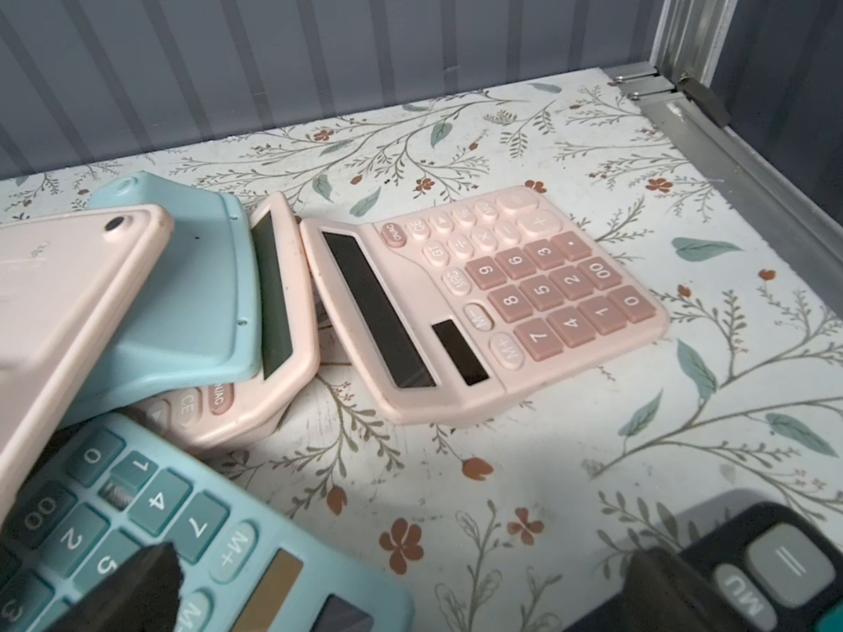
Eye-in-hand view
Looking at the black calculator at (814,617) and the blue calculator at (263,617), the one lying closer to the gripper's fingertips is the blue calculator.
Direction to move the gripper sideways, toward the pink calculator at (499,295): right.
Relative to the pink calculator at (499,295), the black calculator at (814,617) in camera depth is closer.
